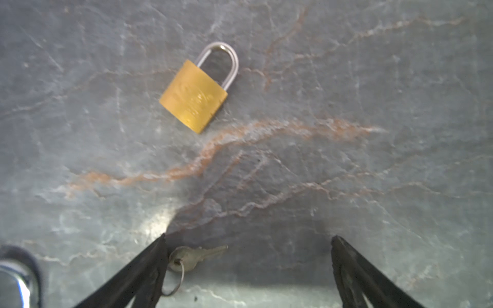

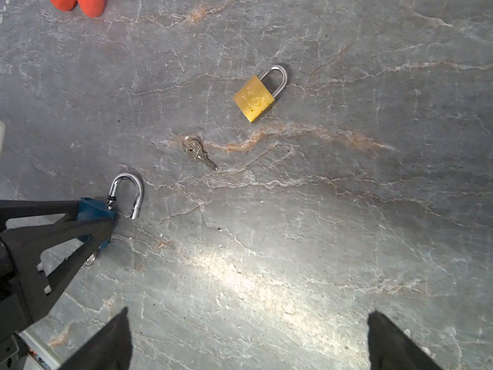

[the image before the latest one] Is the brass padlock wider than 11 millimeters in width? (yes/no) Yes
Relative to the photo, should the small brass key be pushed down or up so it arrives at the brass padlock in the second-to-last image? Up
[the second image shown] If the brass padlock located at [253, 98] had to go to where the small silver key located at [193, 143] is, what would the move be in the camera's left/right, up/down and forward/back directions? Left: 51 millimeters; down: 28 millimeters; forward: 26 millimeters
